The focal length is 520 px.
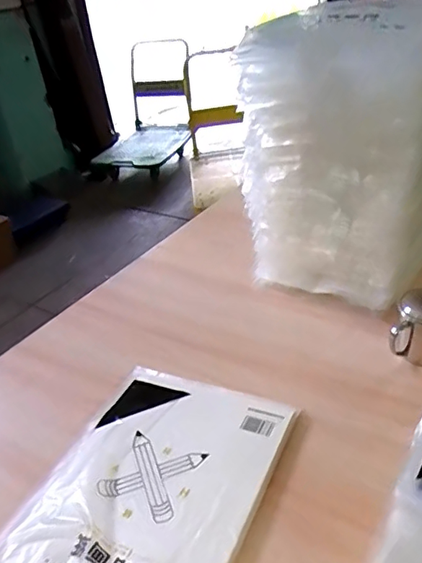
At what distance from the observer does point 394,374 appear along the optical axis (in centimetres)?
80.3

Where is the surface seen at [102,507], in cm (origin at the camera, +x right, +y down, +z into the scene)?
(-13.1, 27.4, 63.3)

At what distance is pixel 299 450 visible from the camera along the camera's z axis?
68.2 cm

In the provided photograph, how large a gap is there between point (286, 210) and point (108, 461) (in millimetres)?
500

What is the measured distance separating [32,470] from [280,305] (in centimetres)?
49.9

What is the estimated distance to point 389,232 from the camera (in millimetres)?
828

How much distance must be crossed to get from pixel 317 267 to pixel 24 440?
1.833ft

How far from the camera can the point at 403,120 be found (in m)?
0.718

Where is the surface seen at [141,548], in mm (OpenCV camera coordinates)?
(-79, 303, 589)

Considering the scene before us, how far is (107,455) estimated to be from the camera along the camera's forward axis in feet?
2.262

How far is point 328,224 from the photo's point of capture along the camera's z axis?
2.890ft

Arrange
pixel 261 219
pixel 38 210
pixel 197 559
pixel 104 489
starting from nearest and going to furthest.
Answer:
pixel 197 559 < pixel 104 489 < pixel 261 219 < pixel 38 210

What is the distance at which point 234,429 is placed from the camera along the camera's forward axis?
710mm

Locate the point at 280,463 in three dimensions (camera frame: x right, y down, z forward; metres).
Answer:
(0.091, 0.236, 0.666)

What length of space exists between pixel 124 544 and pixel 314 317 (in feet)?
1.663

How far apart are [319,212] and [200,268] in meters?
0.284

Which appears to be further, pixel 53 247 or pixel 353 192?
pixel 53 247

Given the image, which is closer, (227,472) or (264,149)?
(227,472)

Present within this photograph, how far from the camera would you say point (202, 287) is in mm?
1025

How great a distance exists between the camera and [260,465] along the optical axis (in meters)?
0.664

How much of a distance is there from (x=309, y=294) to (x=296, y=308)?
0.038 m

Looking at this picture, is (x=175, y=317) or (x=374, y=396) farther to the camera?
(x=175, y=317)

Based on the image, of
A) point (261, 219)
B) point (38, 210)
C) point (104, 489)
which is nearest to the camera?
point (104, 489)
